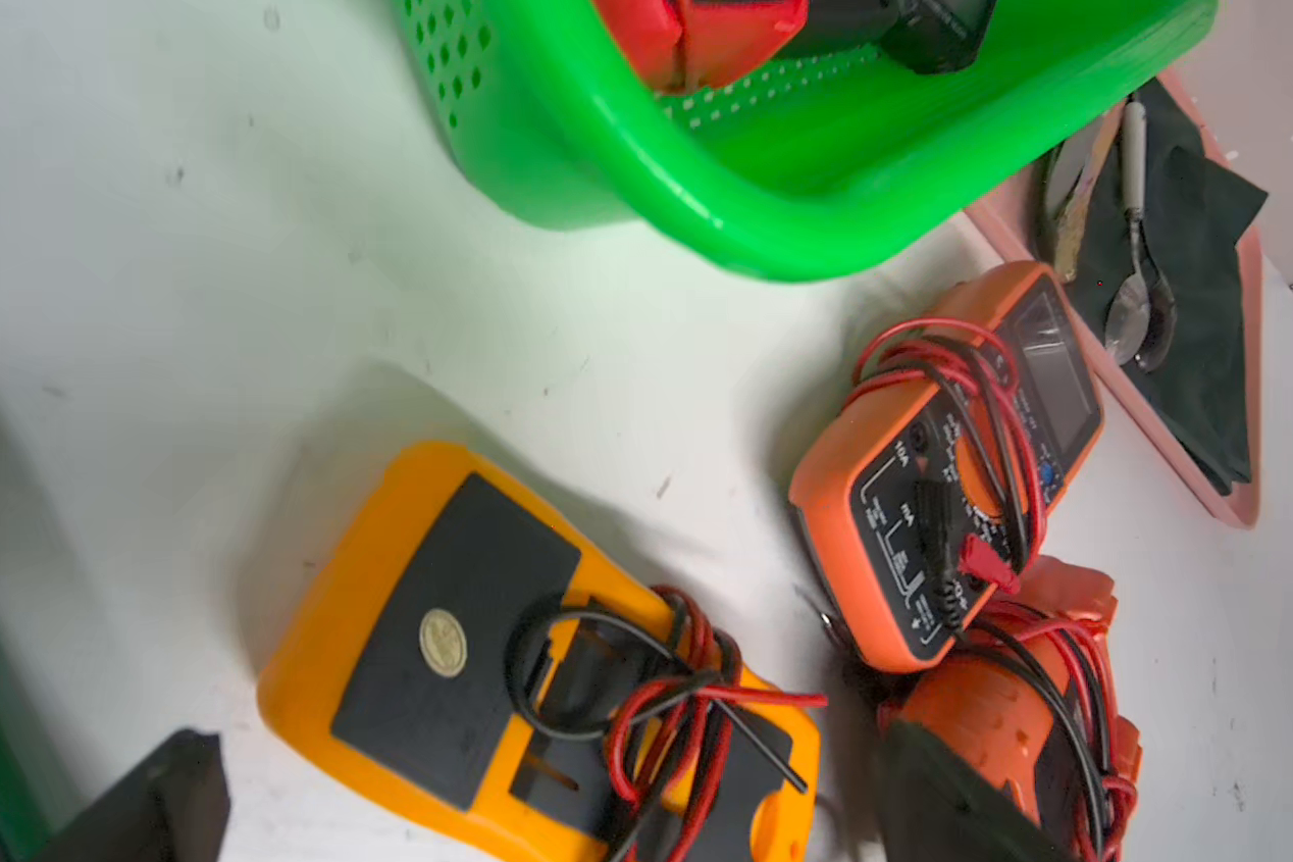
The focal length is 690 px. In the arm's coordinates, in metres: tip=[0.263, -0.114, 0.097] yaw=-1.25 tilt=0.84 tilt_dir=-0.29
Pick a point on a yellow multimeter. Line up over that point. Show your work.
Yellow multimeter: at (458, 564)
Where the gripper would land: (416, 677)
Offset right in the image ≈ 0.009 m
Offset up in the image ≈ 0.020 m
Image right, in the arm's axes = (cos(yaw), sin(yaw)) = (cos(-1.25), sin(-1.25)) = (0.315, -0.949)
Image up, in the arm's axes = (-sin(yaw), cos(yaw)) = (0.949, 0.315)
Move = offset right × image right + offset up × image up = 0.009 × (0.315, -0.949) + 0.020 × (0.949, 0.315) = (0.022, -0.002) m
Goal = tip + move = (0.263, -0.114) + (0.022, -0.002) = (0.285, -0.116) m
Distance to move = √(0.022² + (-0.002)²) = 0.022 m
Already lined up (within 0.02 m)? 0.022 ≥ 0.02, so no
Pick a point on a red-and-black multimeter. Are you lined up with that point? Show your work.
Red-and-black multimeter: at (927, 488)
Where the gripper would land: (416, 677)
Offset right in the image ≈ 0.171 m
Offset up in the image ≈ 0.036 m
Image right, in the arm's axes = (cos(yaw), sin(yaw)) = (cos(-1.25), sin(-1.25)) = (0.315, -0.949)
Image up, in the arm's axes = (-sin(yaw), cos(yaw)) = (0.949, 0.315)
Move = offset right × image right + offset up × image up = 0.171 × (0.315, -0.949) + 0.036 × (0.949, 0.315) = (0.088, -0.151) m
Goal = tip + move = (0.263, -0.114) + (0.088, -0.151) = (0.351, -0.265) m
Distance to move = √(0.088² + (-0.151)²) = 0.175 m
Lined up (within 0.02 m)? 0.175 ≥ 0.02, so no
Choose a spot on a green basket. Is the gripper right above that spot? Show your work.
Green basket: at (723, 178)
Where the gripper would land: (416, 677)
Offset right in the image ≈ 0.027 m
Offset up in the image ≈ 0.082 m
Image right, in the arm's axes = (cos(yaw), sin(yaw)) = (cos(-1.25), sin(-1.25)) = (0.315, -0.949)
Image up, in the arm's axes = (-sin(yaw), cos(yaw)) = (0.949, 0.315)
Move = offset right × image right + offset up × image up = 0.027 × (0.315, -0.949) + 0.082 × (0.949, 0.315) = (0.086, 0.000) m
Goal = tip + move = (0.263, -0.114) + (0.086, 0.000) = (0.349, -0.114) m
Distance to move = √(0.086² + 0.000²) = 0.086 m
Lined up (within 0.02 m)? 0.086 ≥ 0.02, so no
